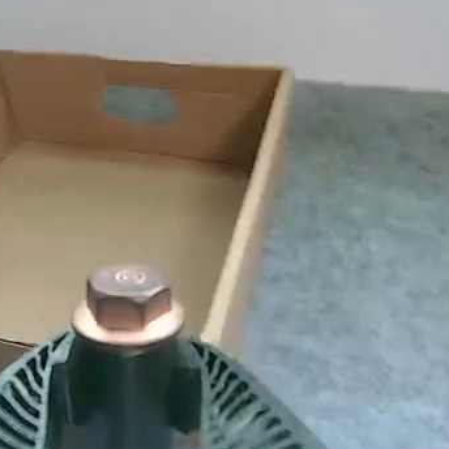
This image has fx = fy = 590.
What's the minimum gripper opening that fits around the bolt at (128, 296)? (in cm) Around 1.6 centimetres.
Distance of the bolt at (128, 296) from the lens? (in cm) Around 10.6 centimetres.
